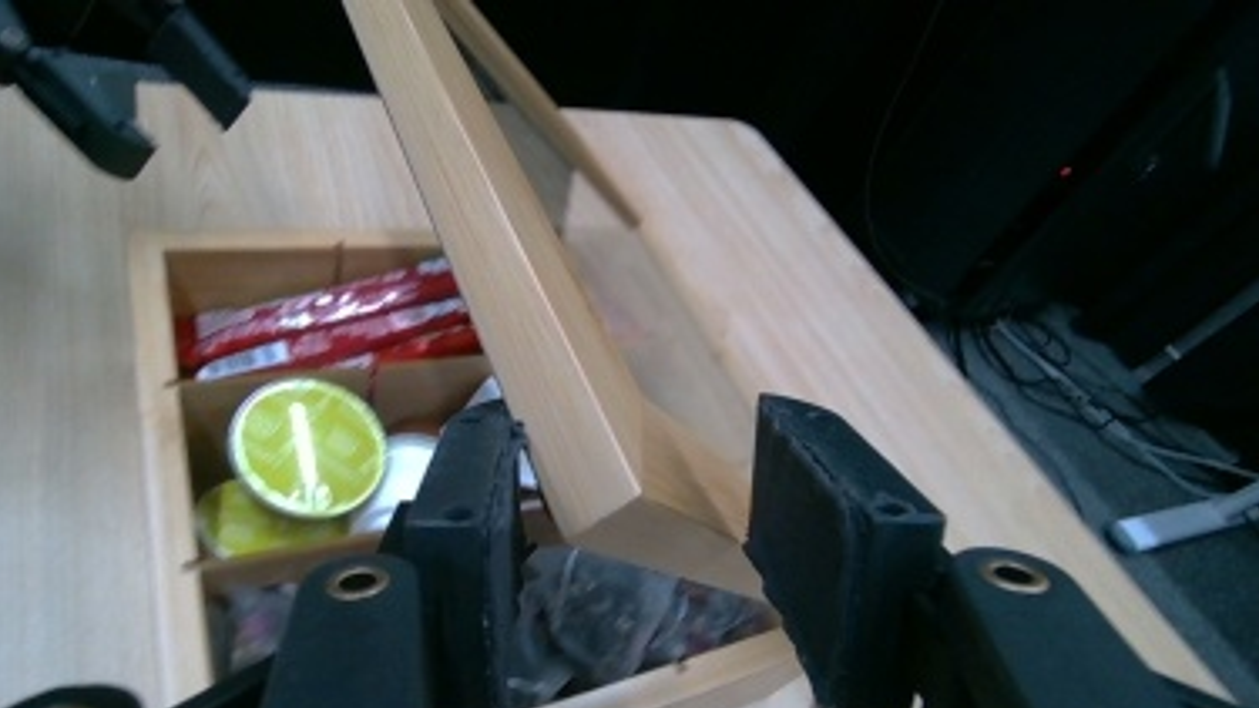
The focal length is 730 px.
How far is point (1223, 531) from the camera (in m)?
1.627
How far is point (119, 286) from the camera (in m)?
0.354
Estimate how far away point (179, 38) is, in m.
0.280
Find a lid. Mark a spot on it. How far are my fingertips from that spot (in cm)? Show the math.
Where the fingertips would meet: pixel (634, 445), depth ~ 11.2 cm
Lid: pixel (307, 431), depth ~ 25.5 cm
Forward = object depth - fingertip depth = 25.5 - 11.2 = 14.3 cm
Right of the fingertips ~ -10.3 cm
Down from the fingertips ~ 0.4 cm
Straight-line distance = sqrt(forward**2 + right**2 + down**2) = sqrt(14.3**2 + (-10.3)**2 + 0.4**2) = 17.6 cm
